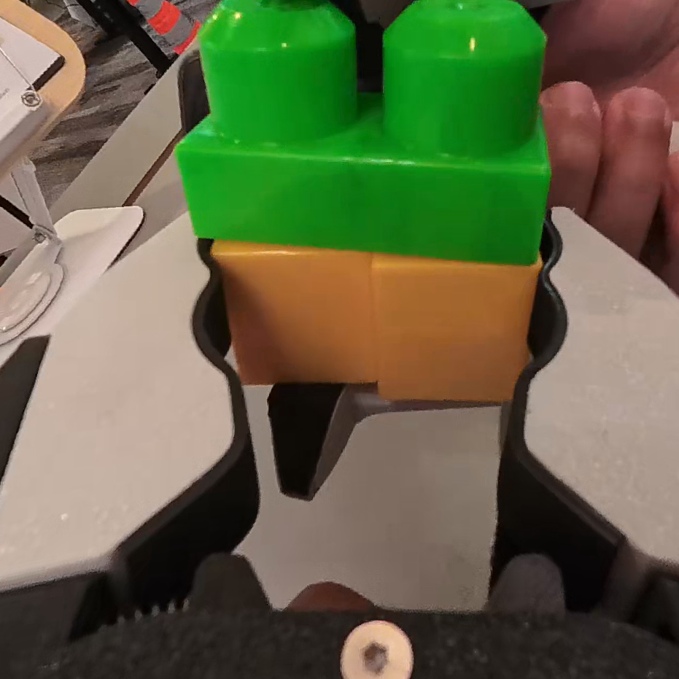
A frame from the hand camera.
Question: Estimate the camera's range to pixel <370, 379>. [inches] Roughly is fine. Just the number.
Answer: 5

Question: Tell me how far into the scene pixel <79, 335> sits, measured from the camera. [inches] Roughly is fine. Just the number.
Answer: 4

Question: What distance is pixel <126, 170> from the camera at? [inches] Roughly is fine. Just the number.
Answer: 24

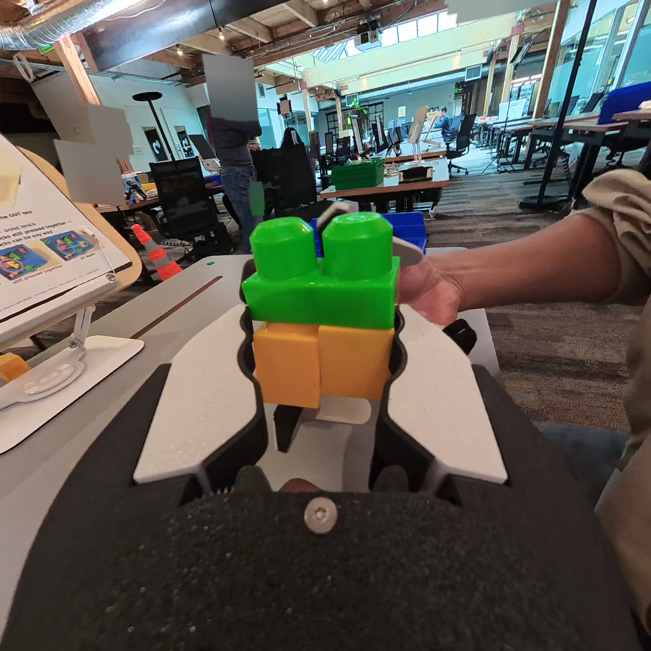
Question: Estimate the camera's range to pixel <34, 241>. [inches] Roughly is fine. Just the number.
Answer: 14

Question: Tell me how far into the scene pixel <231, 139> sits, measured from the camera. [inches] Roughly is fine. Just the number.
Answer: 83

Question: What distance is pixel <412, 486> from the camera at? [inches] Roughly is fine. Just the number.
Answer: 3

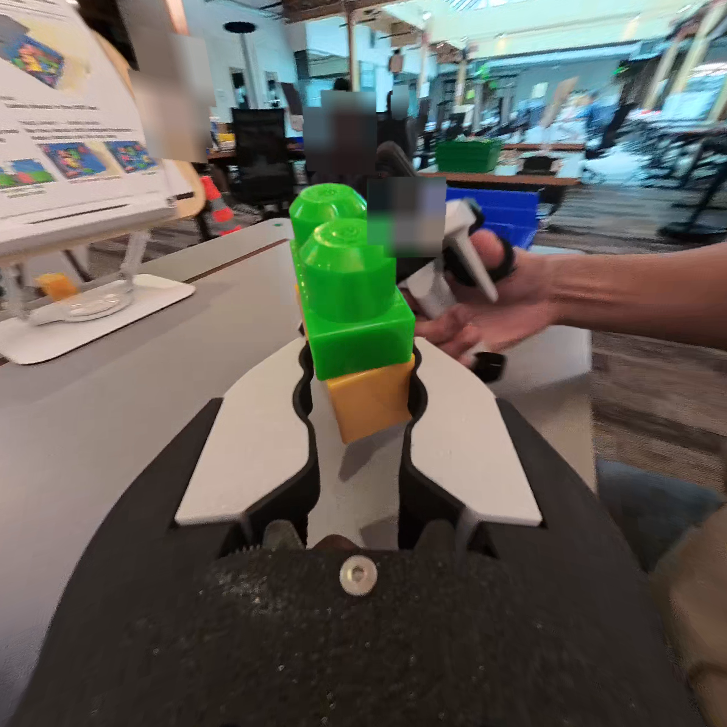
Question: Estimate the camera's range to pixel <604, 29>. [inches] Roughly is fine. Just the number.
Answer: 186

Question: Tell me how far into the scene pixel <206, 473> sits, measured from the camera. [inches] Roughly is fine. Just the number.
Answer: 3

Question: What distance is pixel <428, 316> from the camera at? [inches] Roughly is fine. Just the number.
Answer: 9

